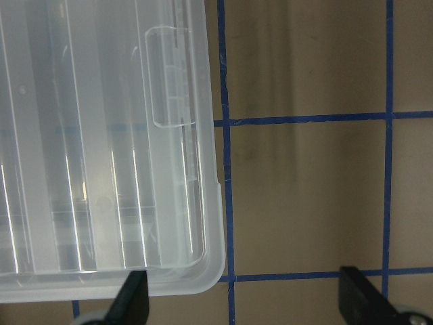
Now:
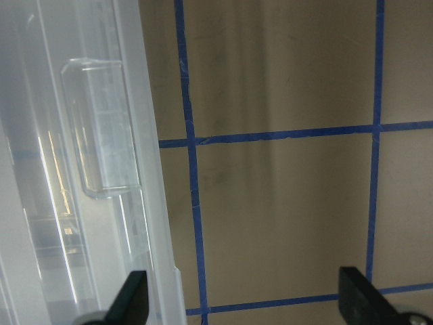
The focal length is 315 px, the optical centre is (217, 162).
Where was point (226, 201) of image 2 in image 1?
[255, 176]
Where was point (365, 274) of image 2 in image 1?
[381, 253]
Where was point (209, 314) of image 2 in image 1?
[235, 282]
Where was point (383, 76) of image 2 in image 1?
[393, 70]
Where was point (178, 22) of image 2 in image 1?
[220, 24]
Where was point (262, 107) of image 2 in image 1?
[288, 94]
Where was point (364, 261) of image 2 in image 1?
[381, 239]
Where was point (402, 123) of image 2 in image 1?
[413, 112]
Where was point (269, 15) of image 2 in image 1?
[294, 18]
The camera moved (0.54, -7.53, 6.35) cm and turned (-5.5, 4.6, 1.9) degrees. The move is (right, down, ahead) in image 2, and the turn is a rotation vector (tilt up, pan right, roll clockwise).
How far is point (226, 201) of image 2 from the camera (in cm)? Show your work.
In image 1: (255, 176)
Lens distortion: small
With the camera's turn undone = (255, 176) rotated by (5.5, -4.6, -1.9) degrees = (229, 145)
Parallax in y = 145 - 201 = -56 px
Pixels from centre = 145 - 162 = -17 px
Depth = (focal length × move down - pixels from centre × move ahead) / parallax = (315 × (-7.53) - (-17) × 6.35) / (-56) = (-2371.95 - (-107.95)) / (-56) = -2264 / (-56) = 40.4 cm
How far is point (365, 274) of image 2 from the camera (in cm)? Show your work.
In image 1: (381, 253)
Lens distortion: small
With the camera's turn undone = (381, 253) rotated by (5.5, -4.6, -1.9) degrees = (349, 214)
Parallax in y = 214 - 274 = -60 px
Pixels from centre = 214 - 162 = 52 px
Depth = (focal length × move down - pixels from centre × move ahead) / parallax = (315 × (-7.53) - 52 × 6.35) / (-60) = (-2371.95 - 330.2) / (-60) = -2702.15 / (-60) = 45.0 cm
